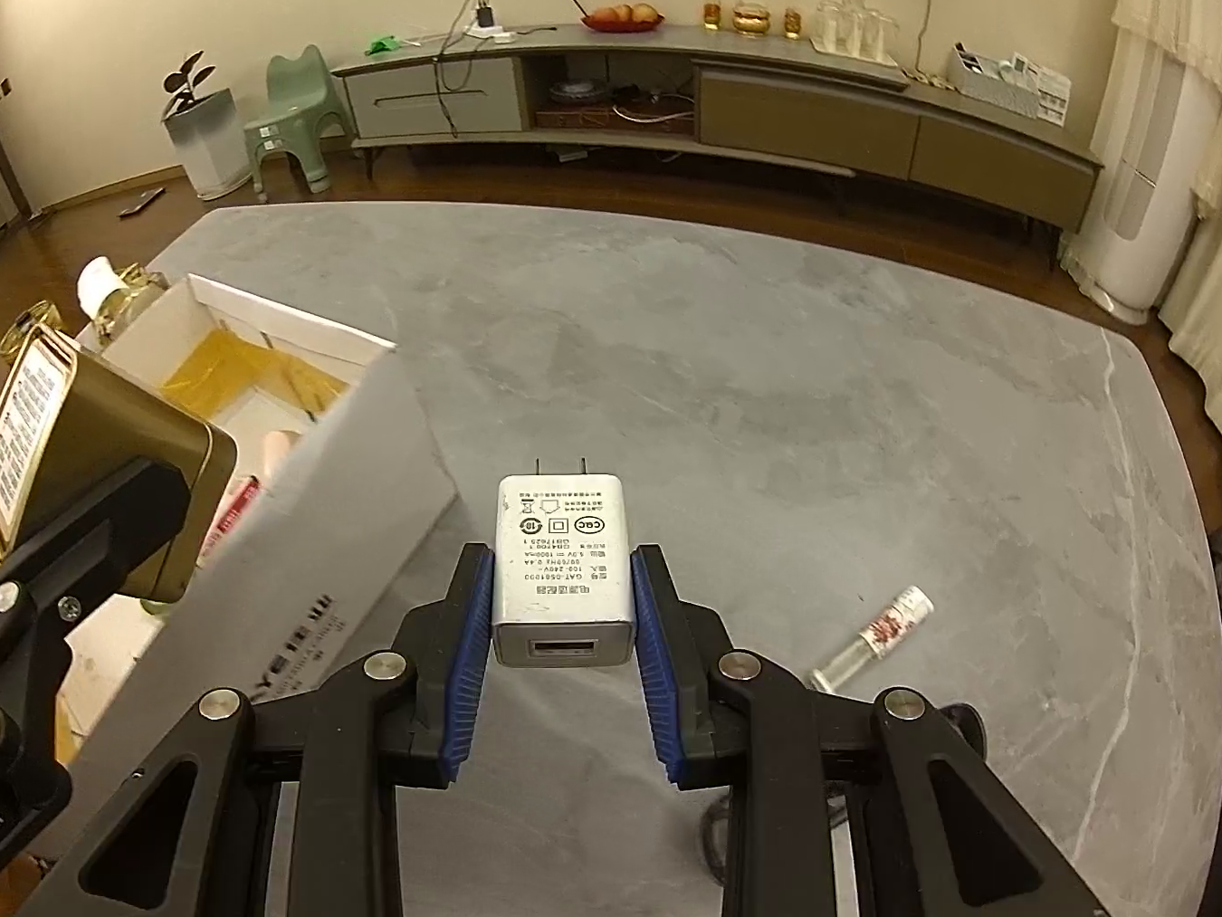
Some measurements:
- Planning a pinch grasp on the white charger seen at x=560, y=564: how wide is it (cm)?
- Around 2.9 cm.
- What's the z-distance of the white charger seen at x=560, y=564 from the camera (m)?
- Around 0.115 m.
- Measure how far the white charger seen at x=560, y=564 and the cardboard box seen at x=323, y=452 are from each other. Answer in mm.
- Around 142 mm.
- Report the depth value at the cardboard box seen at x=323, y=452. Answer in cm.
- Around 21.6 cm.
